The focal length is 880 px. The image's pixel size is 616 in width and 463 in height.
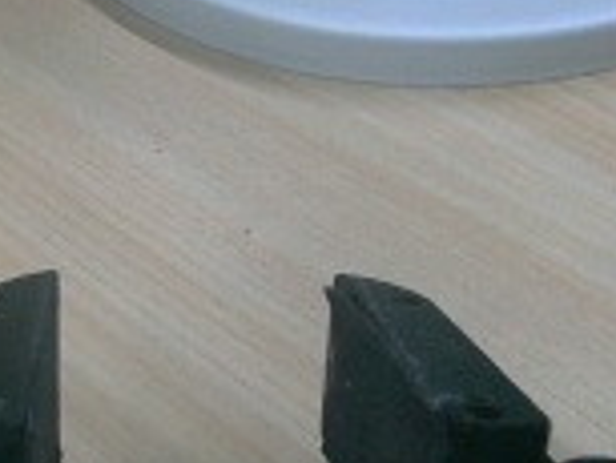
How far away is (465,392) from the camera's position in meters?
0.078

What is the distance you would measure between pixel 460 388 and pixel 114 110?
4.56 inches

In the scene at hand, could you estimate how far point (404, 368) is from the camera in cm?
8.2

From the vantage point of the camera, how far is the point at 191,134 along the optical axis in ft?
0.563

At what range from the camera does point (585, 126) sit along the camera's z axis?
0.567 feet

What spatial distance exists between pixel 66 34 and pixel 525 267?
0.104 metres

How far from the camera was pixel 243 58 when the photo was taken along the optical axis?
0.590ft

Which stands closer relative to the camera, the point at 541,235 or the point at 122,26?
the point at 541,235

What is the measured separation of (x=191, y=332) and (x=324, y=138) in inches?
1.82

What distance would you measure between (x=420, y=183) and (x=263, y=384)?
0.048 m

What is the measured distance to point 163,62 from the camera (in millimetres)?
181

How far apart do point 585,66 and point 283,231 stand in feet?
0.208

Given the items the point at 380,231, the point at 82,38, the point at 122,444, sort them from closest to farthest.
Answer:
the point at 122,444
the point at 380,231
the point at 82,38

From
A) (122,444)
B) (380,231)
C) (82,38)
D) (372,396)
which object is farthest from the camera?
(82,38)

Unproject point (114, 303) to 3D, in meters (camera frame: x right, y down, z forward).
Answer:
(-0.034, 0.013, 0.153)

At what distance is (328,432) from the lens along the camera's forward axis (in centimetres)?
10.3

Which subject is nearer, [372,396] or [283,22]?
[372,396]

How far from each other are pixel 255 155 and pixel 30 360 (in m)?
0.098

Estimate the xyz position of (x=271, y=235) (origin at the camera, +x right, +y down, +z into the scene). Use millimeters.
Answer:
(-7, 1, 160)

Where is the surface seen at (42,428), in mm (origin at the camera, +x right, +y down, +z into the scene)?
(-23, 18, 74)

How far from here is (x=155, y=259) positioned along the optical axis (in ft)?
0.516

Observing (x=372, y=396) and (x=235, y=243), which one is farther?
(x=235, y=243)

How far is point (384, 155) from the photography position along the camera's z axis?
6.66 inches
